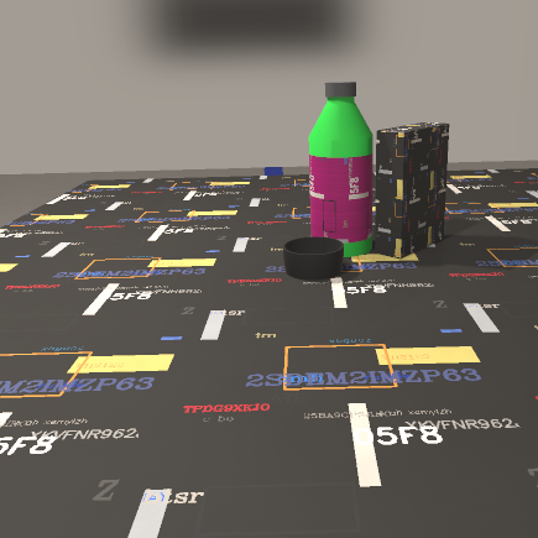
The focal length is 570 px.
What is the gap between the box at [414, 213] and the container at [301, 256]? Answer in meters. 0.048
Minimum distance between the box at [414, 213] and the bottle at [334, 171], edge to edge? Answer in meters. 0.008
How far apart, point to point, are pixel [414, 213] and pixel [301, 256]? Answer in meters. 0.133
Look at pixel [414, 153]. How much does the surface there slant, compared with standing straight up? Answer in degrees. 0
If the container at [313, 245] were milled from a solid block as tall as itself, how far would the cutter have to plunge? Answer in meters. 0.020
